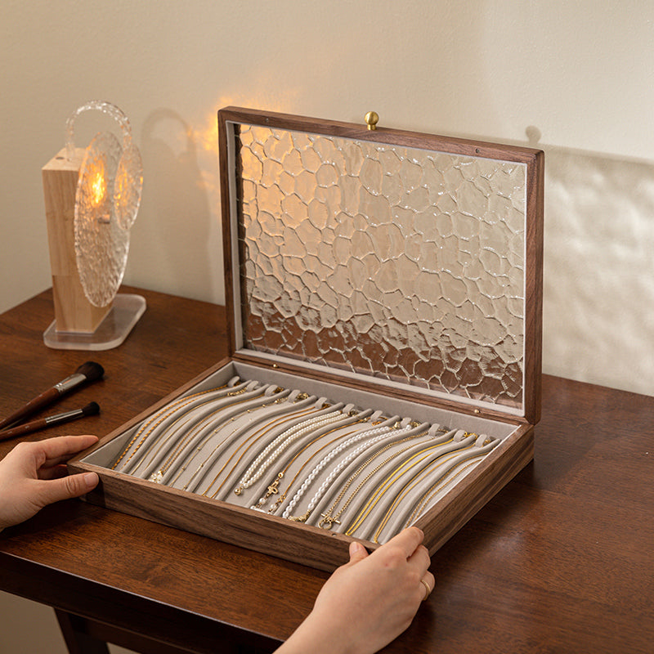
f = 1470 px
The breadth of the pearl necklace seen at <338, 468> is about 0.02m.
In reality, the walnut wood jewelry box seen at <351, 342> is 0.35m wide.
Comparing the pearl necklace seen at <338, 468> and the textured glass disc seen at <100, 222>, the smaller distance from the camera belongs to the pearl necklace.
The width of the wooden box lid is 0.36m.
